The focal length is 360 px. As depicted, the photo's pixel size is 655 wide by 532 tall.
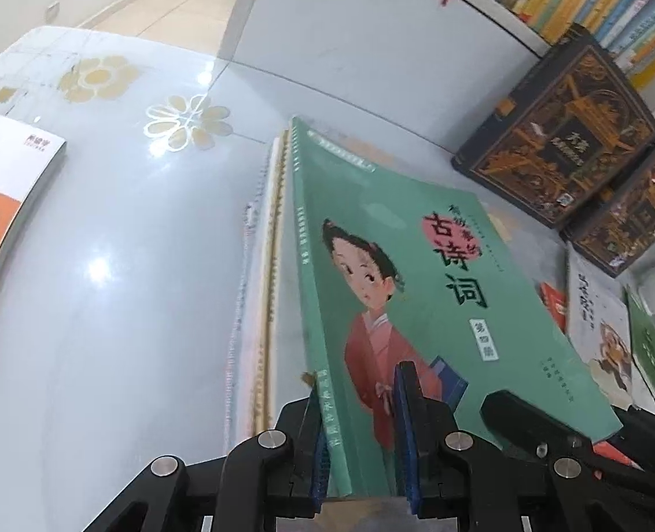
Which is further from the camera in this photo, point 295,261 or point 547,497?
point 295,261

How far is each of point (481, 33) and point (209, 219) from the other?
31.4cm

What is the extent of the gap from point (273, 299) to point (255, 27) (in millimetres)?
313

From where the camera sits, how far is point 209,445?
6.27 inches

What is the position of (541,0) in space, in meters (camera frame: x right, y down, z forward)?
(0.228, -0.307, 0.262)

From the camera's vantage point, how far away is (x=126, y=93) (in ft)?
0.839

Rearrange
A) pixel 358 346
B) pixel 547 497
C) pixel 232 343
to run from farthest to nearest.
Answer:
pixel 232 343
pixel 358 346
pixel 547 497

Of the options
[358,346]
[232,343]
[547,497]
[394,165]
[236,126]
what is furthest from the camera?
[394,165]

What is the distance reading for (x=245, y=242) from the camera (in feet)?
0.758

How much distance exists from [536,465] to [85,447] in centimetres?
19.1

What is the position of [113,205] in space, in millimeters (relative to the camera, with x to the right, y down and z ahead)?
(-144, -41, 205)

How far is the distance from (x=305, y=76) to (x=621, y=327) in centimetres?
54.5

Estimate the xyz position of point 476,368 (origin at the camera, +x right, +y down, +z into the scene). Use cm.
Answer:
(7.2, 5.0, 15.8)

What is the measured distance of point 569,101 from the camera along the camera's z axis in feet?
0.968

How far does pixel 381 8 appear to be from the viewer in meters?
0.277

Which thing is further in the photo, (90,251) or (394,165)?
(394,165)

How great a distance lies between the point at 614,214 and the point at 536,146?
20.0cm

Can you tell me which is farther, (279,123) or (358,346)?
(279,123)

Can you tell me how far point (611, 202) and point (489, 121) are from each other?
238 mm

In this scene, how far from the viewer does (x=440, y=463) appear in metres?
0.071

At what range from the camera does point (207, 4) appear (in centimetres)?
161.8

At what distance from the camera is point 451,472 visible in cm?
6.8

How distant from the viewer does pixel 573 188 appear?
39.0 centimetres
